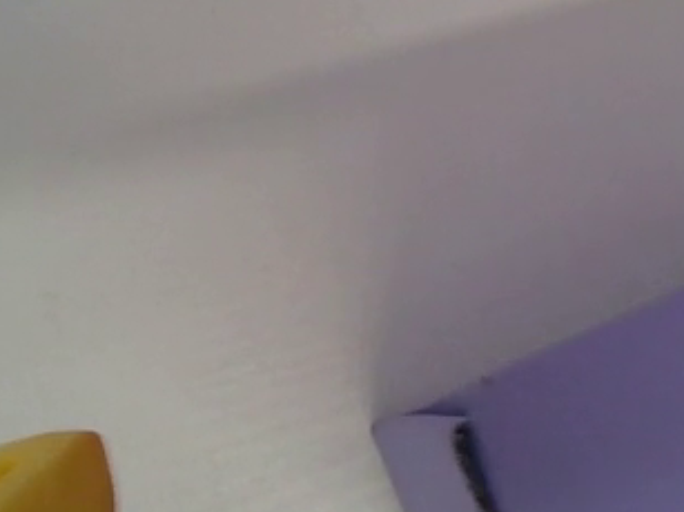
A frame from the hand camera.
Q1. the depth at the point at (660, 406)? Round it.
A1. 14cm

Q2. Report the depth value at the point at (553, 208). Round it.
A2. 25cm

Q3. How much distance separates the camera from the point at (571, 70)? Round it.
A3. 25cm

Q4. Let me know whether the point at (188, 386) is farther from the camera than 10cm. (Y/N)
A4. Y

